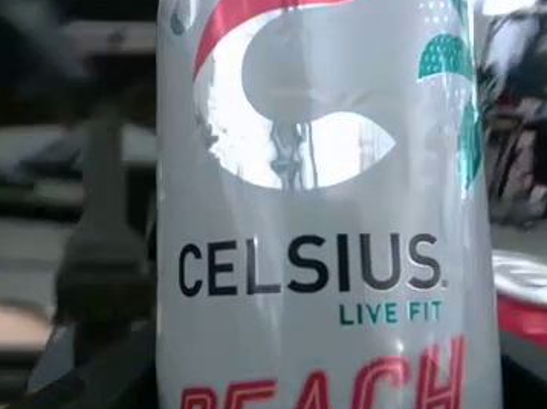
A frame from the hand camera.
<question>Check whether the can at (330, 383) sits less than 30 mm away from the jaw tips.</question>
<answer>No</answer>
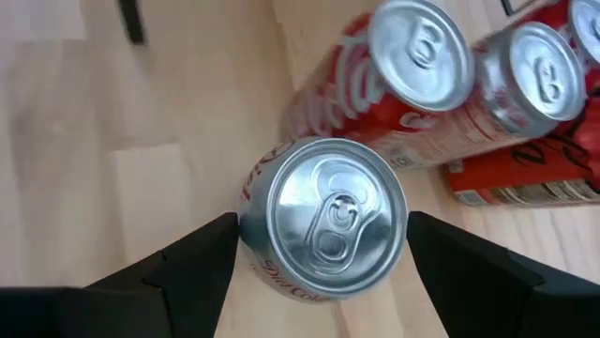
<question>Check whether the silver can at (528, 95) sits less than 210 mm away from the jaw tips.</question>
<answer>Yes</answer>
